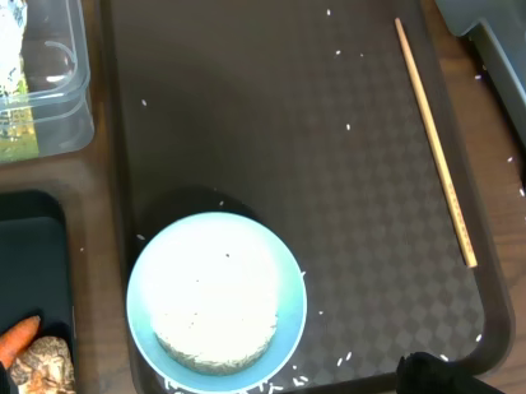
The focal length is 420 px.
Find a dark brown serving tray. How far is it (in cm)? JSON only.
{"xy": [268, 126], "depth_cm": 35.6}
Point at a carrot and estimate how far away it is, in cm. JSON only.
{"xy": [13, 342], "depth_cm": 28.2}
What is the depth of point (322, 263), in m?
0.33
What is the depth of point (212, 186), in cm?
33.9
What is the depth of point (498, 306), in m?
0.33
